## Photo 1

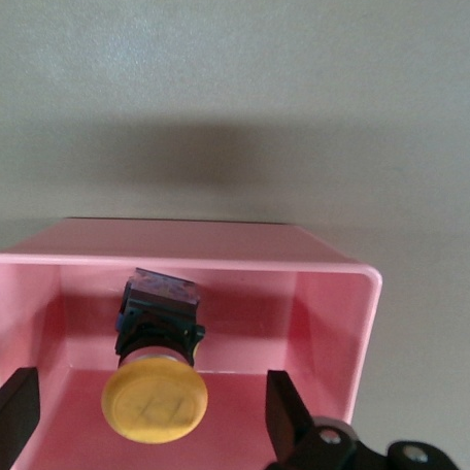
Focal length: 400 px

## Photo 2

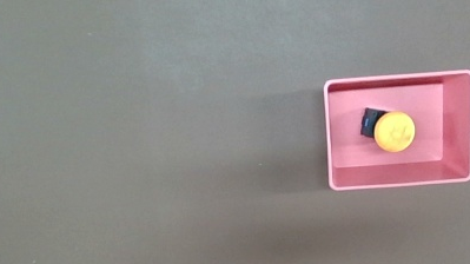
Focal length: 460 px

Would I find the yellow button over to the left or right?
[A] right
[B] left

[A]

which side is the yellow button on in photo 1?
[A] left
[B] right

[A]

